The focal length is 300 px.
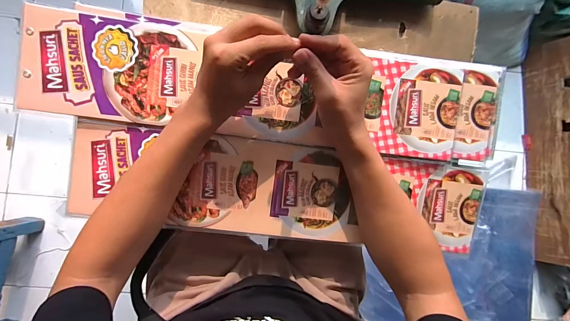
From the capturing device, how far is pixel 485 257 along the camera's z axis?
1.105 m

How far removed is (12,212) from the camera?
3.712 feet

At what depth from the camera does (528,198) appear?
3.717ft

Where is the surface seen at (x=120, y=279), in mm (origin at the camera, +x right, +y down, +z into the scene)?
(-197, 143, 357)

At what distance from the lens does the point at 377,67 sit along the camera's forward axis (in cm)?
40.9

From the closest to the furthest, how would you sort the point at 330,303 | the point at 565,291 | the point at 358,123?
the point at 358,123, the point at 330,303, the point at 565,291

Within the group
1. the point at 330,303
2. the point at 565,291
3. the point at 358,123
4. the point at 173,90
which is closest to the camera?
the point at 358,123

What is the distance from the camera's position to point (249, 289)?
45.1 cm

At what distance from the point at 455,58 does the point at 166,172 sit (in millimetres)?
445

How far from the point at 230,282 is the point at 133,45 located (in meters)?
0.368

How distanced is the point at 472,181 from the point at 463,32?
0.224 metres

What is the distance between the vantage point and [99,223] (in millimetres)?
328

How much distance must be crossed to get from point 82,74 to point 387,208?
0.421 metres

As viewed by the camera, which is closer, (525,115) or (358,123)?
(358,123)

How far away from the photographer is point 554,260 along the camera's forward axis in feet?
3.658

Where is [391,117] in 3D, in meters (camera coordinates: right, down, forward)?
(0.148, -0.060, 0.413)

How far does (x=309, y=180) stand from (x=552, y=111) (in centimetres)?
122.5

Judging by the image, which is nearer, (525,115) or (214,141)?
(214,141)

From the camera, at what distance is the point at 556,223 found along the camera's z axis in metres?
1.110

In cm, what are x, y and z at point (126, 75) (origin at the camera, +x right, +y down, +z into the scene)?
(-20.5, -11.0, 38.5)

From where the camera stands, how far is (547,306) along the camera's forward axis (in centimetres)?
119.0

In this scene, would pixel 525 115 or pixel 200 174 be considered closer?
pixel 200 174

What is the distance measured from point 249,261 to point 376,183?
0.826ft
